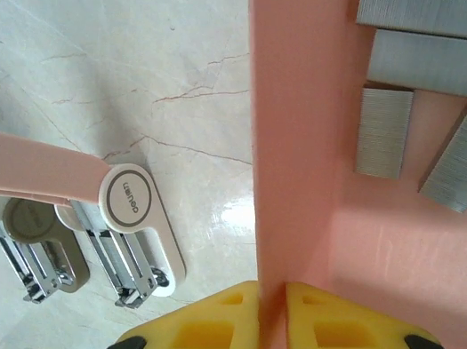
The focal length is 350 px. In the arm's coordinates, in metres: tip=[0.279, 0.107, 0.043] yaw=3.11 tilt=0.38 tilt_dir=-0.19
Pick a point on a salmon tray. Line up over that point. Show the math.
Salmon tray: at (289, 132)
Going straight down, the gripper lands at: (272, 300)
Offset right in the picture ≈ 0.004 m
Offset up in the picture ≈ 0.046 m
Picture right, in the arm's axes = (cos(yaw), sin(yaw)) = (cos(3.11), sin(3.11)) = (-1.000, 0.032)
Picture up, in the arm's axes = (-sin(yaw), cos(yaw)) = (-0.032, -1.000)
Move = offset right × picture right + offset up × picture up = 0.004 × (-1.000, 0.032) + 0.046 × (-0.032, -1.000) = (-0.005, -0.046) m
Goal = tip + move = (0.279, 0.107) + (-0.005, -0.046) = (0.274, 0.061) m
Length of the move = √((-0.005)² + (-0.046)²) = 0.046 m
Lined up to begin with (within 0.02 m)? 0.046 ≥ 0.02, so no
